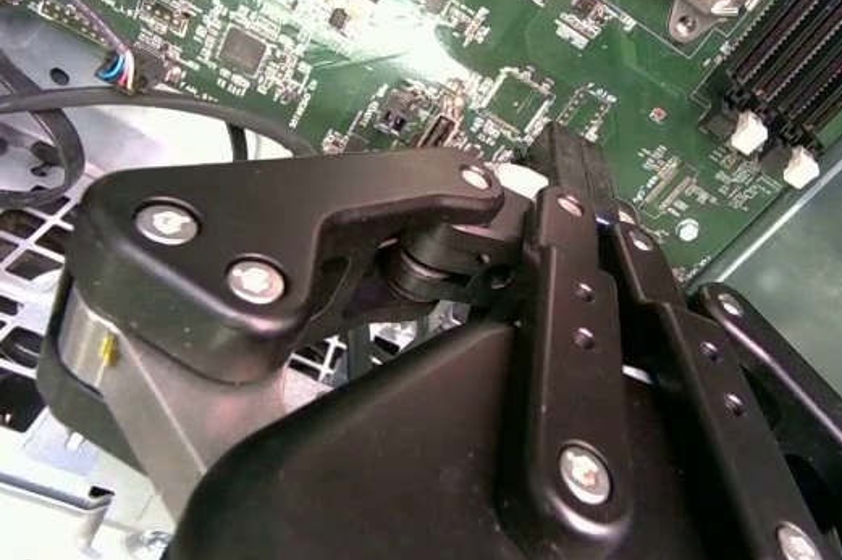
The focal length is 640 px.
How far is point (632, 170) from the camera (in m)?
0.199
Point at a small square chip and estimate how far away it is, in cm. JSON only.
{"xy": [243, 54], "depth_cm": 17.8}
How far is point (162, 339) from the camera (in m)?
0.066
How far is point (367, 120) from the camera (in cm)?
19.1
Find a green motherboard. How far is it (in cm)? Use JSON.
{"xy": [325, 25], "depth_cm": 17.4}
